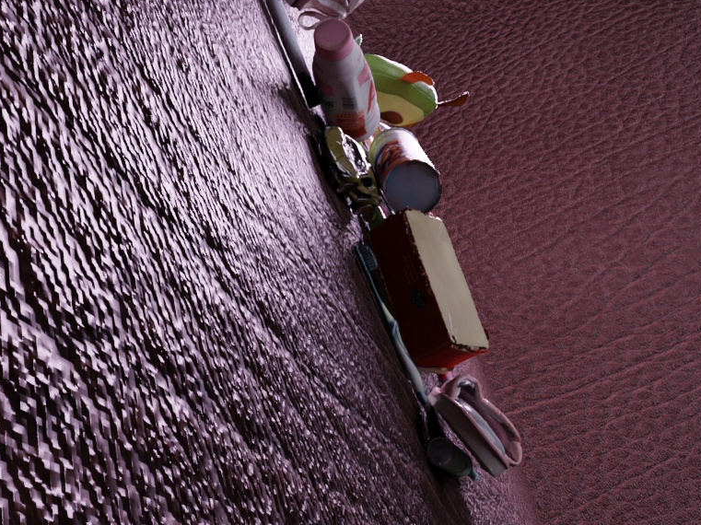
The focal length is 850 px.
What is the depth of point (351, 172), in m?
0.89
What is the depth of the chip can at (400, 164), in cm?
105.2
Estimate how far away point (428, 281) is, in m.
0.88
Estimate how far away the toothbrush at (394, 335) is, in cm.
83.9
